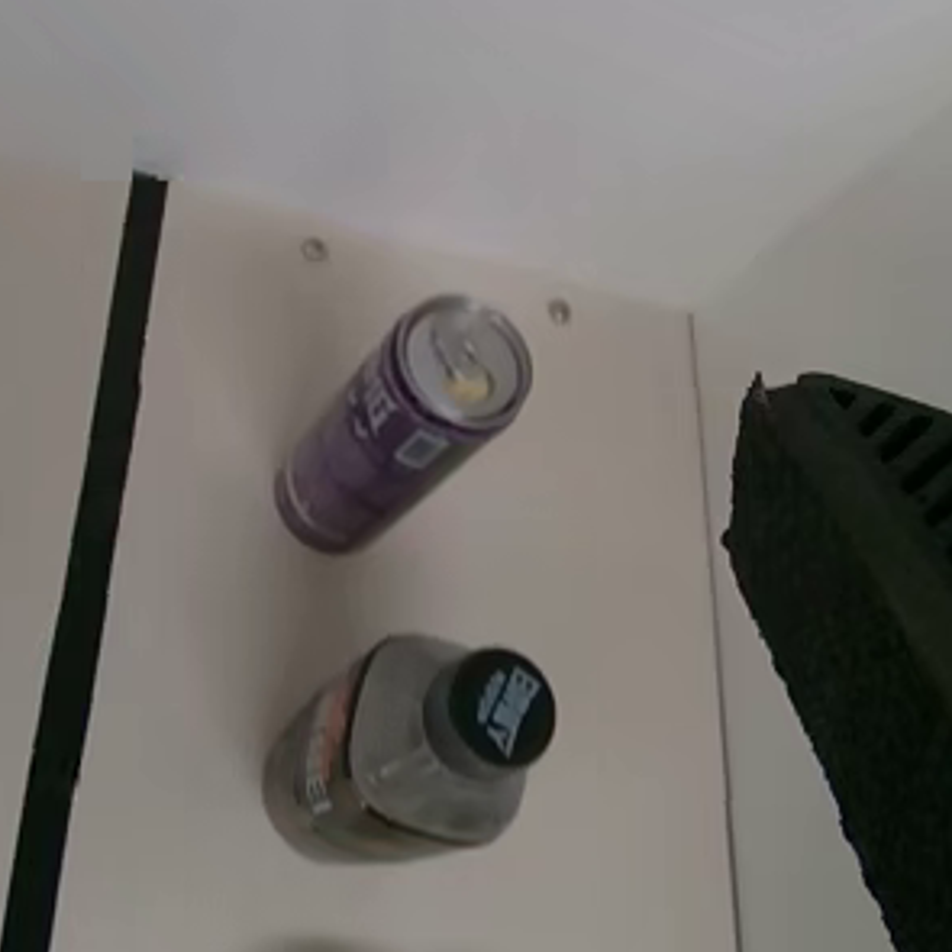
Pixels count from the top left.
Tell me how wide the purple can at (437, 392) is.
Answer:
0.051 metres.
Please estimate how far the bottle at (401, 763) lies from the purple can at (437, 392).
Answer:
0.130 metres.
